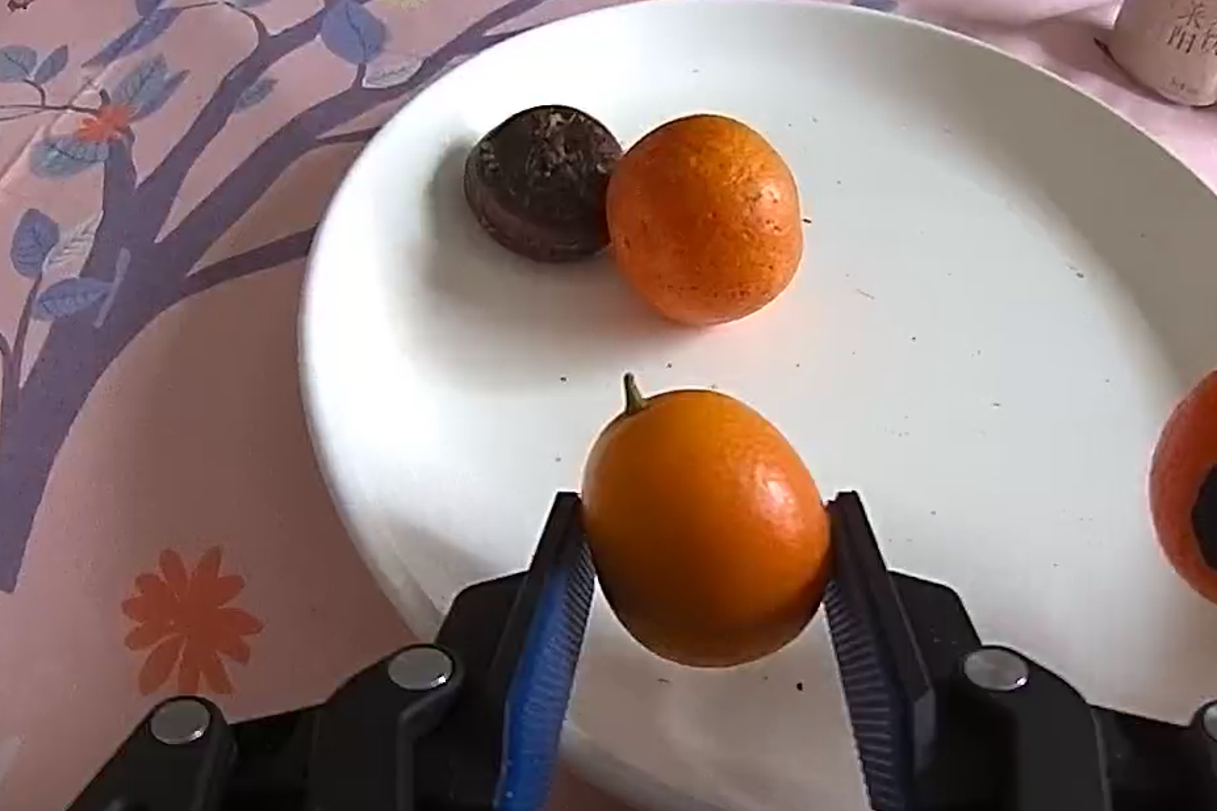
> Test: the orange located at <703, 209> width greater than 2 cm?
yep
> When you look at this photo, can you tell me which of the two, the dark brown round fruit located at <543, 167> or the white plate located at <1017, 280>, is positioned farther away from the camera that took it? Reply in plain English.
Seen from the camera, of the dark brown round fruit located at <543, 167> and the white plate located at <1017, 280> the further one is the white plate.
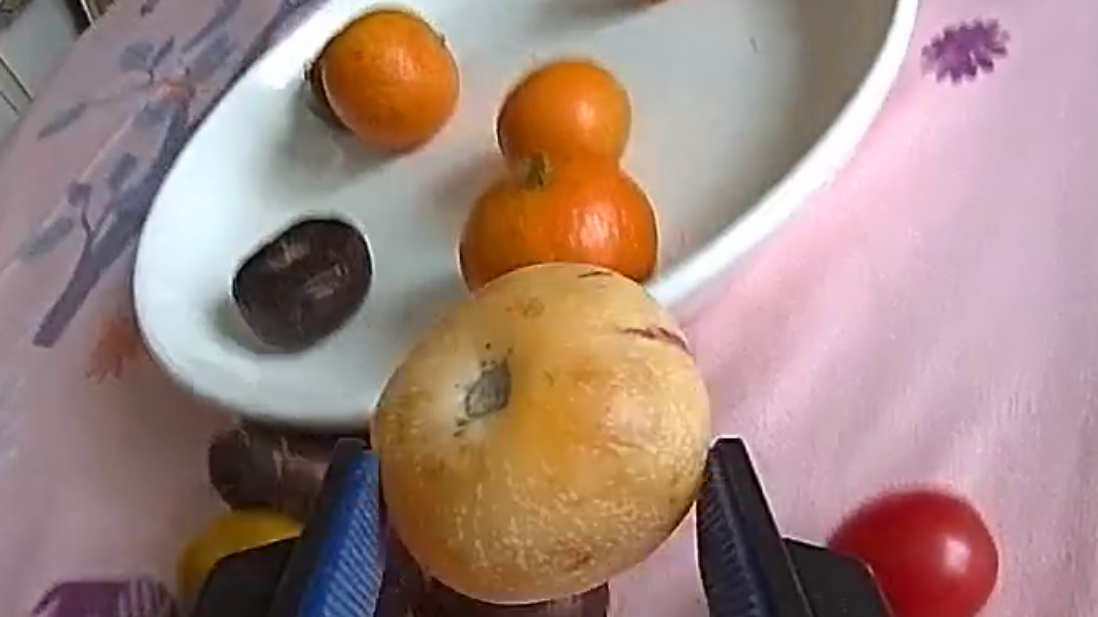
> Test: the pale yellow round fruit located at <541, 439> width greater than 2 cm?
yep
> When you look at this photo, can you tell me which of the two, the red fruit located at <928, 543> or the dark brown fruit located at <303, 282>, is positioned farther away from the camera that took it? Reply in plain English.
Seen from the camera, of the red fruit located at <928, 543> and the dark brown fruit located at <303, 282> the further one is the dark brown fruit.
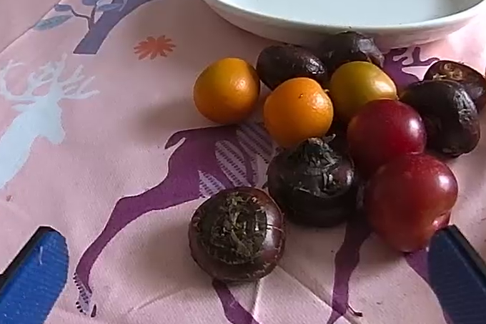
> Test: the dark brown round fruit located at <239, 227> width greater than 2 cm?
yep
